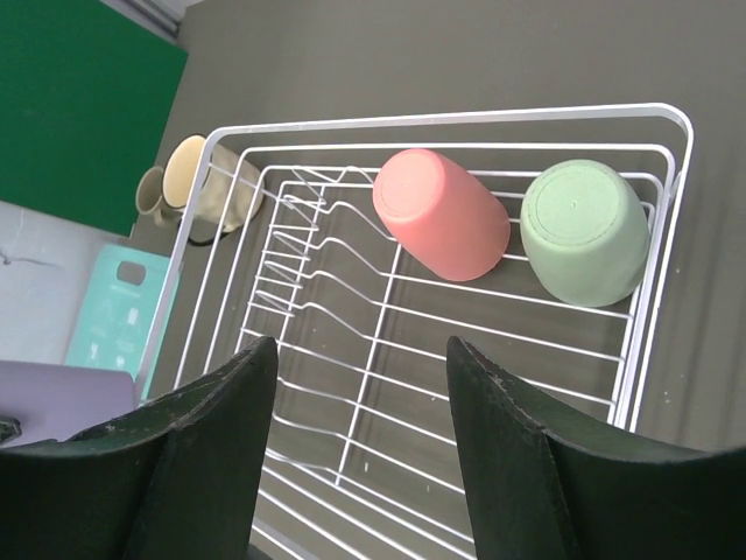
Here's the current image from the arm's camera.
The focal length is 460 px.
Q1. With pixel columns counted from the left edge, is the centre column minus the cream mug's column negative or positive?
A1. positive

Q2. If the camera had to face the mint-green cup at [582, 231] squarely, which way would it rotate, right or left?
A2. right

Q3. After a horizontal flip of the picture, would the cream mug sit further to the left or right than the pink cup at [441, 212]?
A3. right

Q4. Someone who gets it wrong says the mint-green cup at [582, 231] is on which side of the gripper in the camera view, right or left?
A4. left

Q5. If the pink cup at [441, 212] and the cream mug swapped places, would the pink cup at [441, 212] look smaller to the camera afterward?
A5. yes

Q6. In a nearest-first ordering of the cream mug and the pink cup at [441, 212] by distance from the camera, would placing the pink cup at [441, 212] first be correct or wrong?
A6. correct

